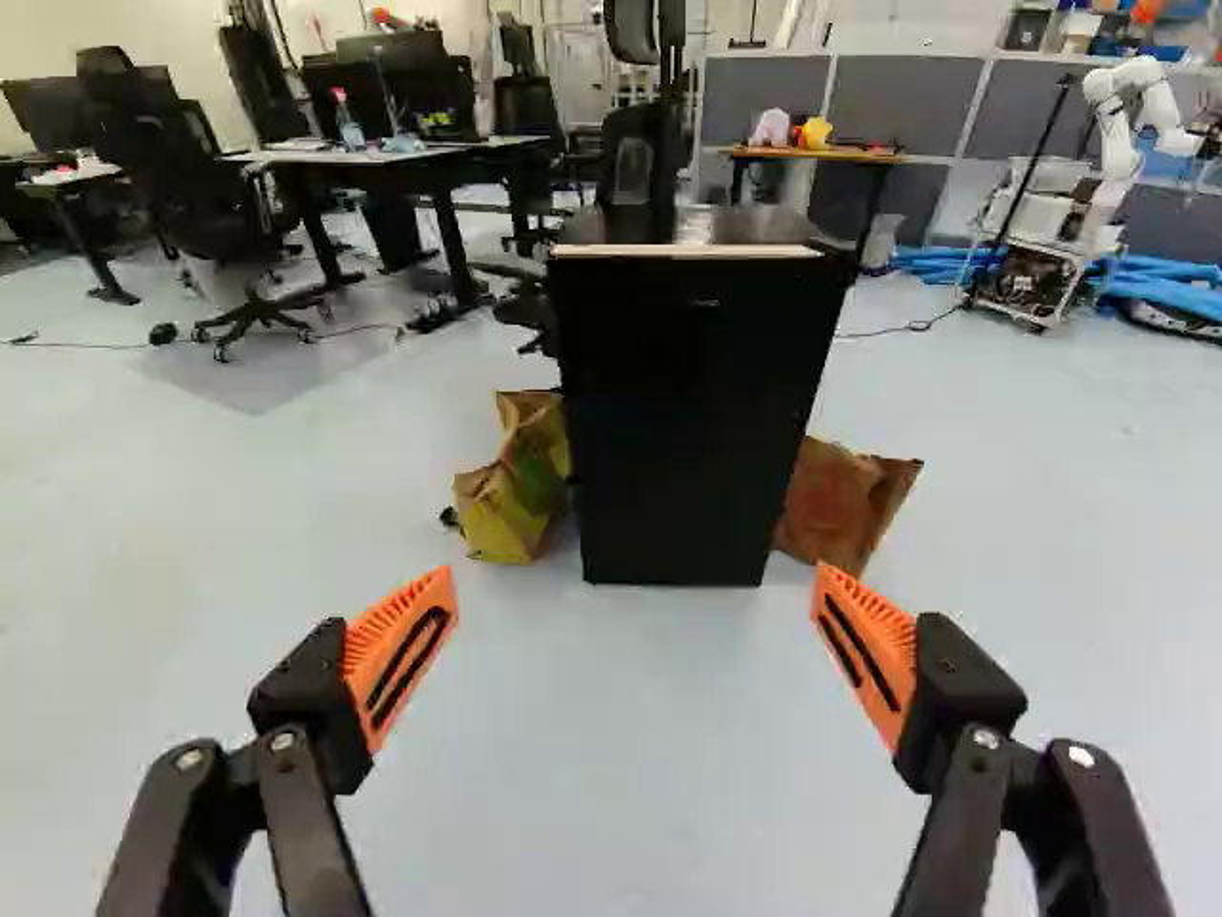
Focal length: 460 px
Given that the yellow bag at [512, 493] won't move, must the brown bag at [833, 501] go left or right to reach it?
[a] right
[b] left
b
Is the black fridge at [688, 423] broader than 8in?
[a] No
[b] Yes
b
From the brown bag at [833, 501], in which camera directions and by how much does the black fridge at [688, 423] lie? Left/right, up/down, forward/back please.
[a] right by 15.9in, down by 6.3in, back by 11.9in
[b] left by 15.9in, down by 6.3in, back by 11.9in
[c] right by 15.9in, up by 6.3in, back by 11.9in
[d] left by 15.9in, up by 6.3in, back by 11.9in
d
